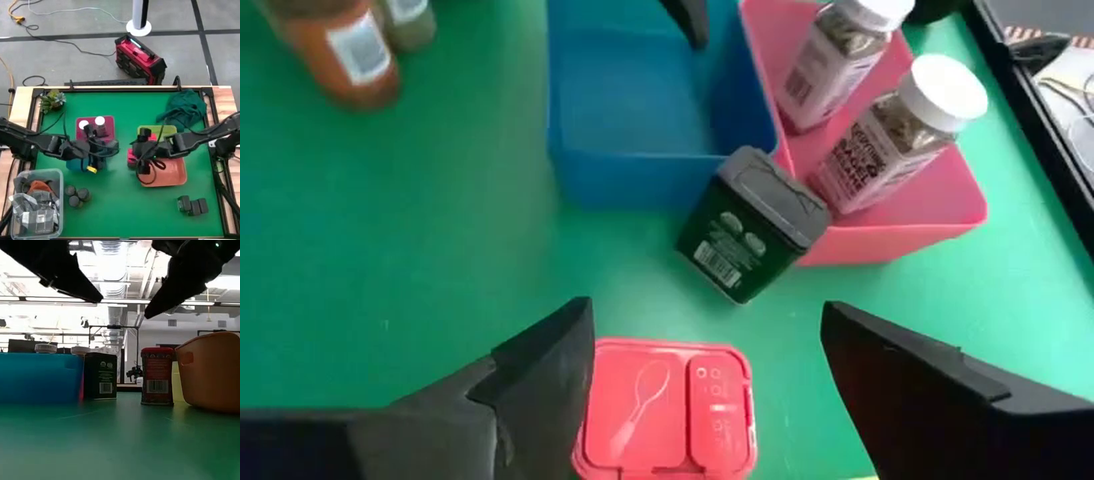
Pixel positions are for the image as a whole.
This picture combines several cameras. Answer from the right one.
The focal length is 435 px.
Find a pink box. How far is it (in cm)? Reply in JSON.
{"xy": [663, 408], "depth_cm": 14.6}
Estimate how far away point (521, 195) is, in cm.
26.5
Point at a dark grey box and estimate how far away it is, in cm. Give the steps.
Position in the image: (751, 223)
Opposite edges: (705, 189), (792, 263)
Apparent size = √((792 - 705)² + (263 - 189)²) = 114 px
True size ≈ 5.4 cm
Distance from the camera = focal length · true size / apparent size = 435 · 5.4 / 114 = 20.6 cm
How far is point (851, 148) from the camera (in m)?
0.272
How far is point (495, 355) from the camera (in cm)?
7.4
